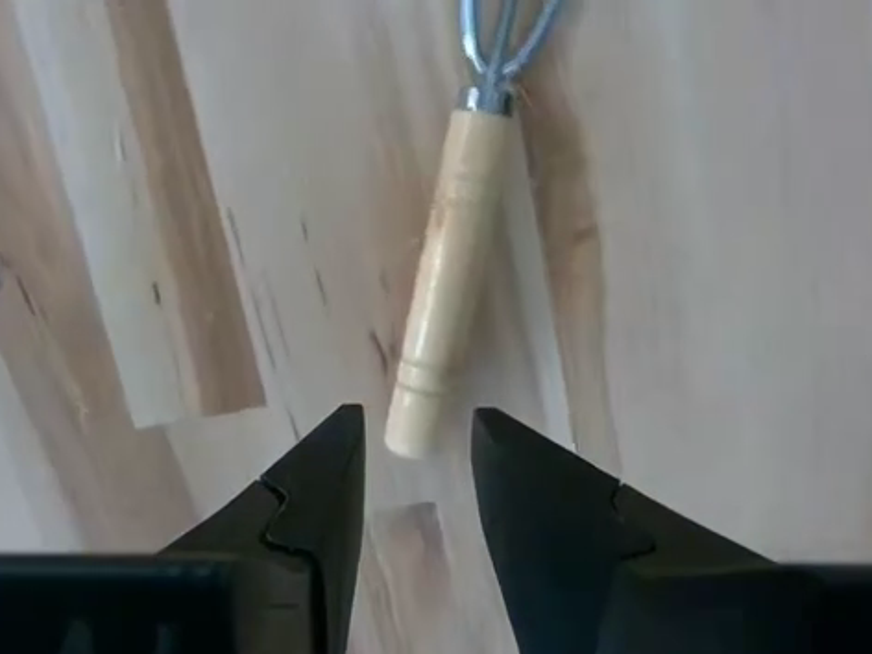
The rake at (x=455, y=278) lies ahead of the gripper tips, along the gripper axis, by 2 inches.
